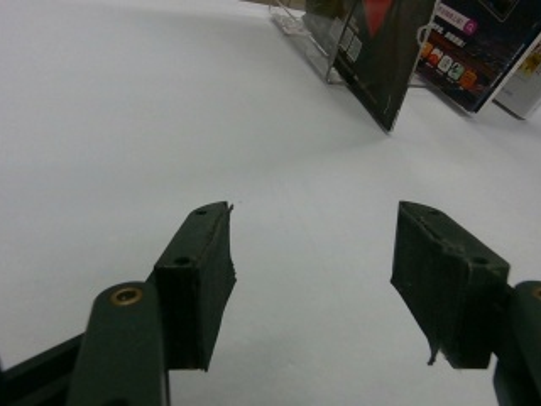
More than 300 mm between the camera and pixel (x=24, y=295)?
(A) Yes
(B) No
B
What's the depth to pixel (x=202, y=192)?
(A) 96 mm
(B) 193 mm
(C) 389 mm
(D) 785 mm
B
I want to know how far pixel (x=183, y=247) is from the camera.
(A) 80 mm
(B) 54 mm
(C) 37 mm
A
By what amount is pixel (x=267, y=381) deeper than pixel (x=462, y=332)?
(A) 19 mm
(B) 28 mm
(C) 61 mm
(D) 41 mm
C
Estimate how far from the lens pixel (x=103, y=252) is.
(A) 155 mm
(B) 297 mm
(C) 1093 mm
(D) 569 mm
A
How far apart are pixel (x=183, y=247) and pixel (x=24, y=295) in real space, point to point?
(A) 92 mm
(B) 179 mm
A
